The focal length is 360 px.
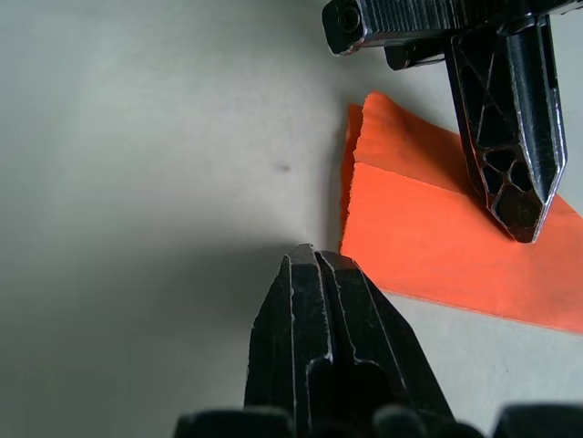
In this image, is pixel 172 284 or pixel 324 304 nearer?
pixel 324 304

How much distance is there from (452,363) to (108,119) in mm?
132

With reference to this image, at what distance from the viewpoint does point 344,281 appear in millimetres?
73

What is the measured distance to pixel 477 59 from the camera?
0.106 m

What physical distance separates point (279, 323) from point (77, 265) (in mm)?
64

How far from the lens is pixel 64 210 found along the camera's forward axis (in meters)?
0.100

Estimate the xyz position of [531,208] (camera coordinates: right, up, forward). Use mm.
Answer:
(77, 3, 113)

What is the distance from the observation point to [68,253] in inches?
3.78

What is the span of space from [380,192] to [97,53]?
11.0 cm

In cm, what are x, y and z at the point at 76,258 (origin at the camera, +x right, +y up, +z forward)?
(-5.9, -1.1, 9.6)

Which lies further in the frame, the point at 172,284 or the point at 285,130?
the point at 285,130

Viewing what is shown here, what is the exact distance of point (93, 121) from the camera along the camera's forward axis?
4.49 inches

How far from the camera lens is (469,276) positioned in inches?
4.53

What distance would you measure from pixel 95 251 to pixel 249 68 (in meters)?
0.085

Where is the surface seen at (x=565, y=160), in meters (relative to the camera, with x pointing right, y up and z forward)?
(0.084, 0.017, 0.108)

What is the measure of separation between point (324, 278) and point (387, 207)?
51 mm

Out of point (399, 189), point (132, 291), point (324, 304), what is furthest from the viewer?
point (399, 189)

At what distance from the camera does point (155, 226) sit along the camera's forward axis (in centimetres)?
10.4

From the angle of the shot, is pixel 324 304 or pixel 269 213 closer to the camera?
pixel 324 304

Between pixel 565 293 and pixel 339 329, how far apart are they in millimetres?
99

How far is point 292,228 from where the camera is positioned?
0.373ft

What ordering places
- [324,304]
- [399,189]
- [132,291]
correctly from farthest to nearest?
1. [399,189]
2. [132,291]
3. [324,304]

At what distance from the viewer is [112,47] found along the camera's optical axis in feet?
0.413
